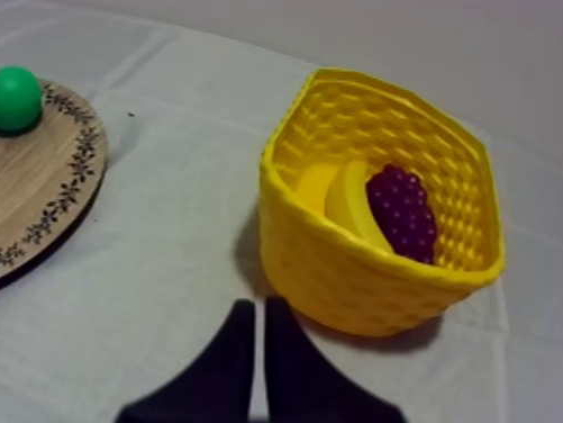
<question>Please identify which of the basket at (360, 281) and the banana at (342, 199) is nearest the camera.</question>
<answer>The basket</answer>
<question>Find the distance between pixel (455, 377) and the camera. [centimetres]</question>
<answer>31.0 centimetres</answer>
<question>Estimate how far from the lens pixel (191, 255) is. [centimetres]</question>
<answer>32.9 centimetres</answer>
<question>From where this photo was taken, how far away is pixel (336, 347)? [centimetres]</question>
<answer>30.5 centimetres</answer>
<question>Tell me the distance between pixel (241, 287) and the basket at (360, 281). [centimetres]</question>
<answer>10.2 centimetres</answer>
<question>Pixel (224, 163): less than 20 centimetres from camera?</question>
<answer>No</answer>
